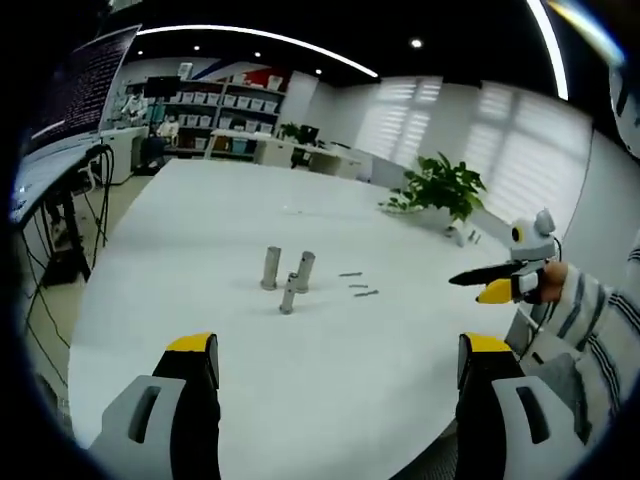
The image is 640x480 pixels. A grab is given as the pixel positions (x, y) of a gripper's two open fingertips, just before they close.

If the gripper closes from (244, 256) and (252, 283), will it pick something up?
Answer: No

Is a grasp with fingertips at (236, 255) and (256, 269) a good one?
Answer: No

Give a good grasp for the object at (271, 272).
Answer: [[260, 260], [281, 275]]

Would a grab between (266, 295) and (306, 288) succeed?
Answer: Yes

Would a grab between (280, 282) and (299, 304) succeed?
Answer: Yes

